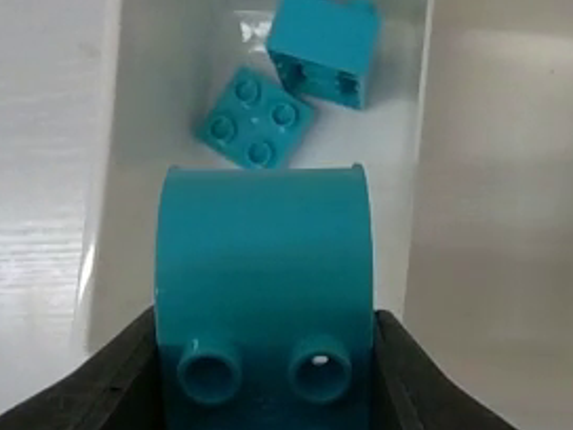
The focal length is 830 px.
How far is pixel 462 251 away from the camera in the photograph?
31.1 centimetres

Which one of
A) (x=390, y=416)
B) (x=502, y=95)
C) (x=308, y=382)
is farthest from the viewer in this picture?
(x=502, y=95)

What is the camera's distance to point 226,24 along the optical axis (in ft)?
1.04

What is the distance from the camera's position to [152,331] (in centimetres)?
12.7

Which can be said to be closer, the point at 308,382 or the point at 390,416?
the point at 390,416

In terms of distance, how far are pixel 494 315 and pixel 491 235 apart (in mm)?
30

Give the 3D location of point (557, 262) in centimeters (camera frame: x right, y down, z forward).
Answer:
(10.2, 1.8, 30.8)

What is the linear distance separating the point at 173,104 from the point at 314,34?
57 mm

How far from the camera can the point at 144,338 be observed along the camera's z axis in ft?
0.41

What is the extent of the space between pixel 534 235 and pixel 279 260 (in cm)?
21.2

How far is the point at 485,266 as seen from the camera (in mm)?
310

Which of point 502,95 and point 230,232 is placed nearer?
point 230,232

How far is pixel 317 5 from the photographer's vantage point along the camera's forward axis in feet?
0.83

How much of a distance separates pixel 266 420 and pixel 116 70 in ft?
0.43

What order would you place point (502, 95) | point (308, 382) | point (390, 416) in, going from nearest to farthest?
1. point (390, 416)
2. point (308, 382)
3. point (502, 95)

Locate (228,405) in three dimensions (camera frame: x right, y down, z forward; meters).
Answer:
(-0.009, 0.028, 0.123)

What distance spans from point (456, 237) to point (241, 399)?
202 mm

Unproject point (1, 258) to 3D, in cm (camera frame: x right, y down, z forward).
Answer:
(-11.1, 1.7, 32.5)

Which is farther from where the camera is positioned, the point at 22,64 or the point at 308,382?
the point at 22,64

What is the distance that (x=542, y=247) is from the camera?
30.9cm

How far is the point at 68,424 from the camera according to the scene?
0.09m

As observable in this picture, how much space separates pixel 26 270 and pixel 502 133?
190 mm

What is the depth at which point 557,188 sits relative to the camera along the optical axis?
0.31 m
